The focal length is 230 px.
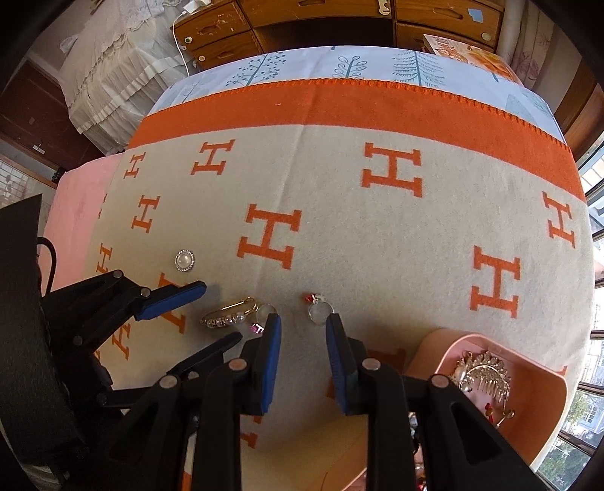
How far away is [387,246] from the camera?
146mm

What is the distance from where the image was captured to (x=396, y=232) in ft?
0.48

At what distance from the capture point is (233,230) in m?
0.18

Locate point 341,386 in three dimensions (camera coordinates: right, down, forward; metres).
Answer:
(0.014, 0.047, 0.075)

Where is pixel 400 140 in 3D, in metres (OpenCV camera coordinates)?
(0.080, -0.098, 0.158)

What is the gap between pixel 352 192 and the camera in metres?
0.16

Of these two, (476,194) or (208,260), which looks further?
(208,260)

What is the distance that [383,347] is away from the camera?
0.13 metres

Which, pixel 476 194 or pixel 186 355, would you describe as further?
pixel 186 355

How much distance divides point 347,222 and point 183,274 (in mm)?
146

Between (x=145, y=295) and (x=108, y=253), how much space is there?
0.640 ft

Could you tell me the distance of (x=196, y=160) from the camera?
0.21 meters

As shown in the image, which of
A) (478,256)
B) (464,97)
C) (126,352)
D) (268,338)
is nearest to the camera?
(268,338)

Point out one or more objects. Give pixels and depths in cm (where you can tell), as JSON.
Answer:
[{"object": "red stone", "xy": [318, 306], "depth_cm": 15.0}, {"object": "pink jewelry box", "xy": [543, 396]}, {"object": "pin", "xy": [228, 315], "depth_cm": 16.1}]

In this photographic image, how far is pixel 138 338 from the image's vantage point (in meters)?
0.19

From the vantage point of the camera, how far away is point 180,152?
22.8cm

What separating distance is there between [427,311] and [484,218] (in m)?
0.08
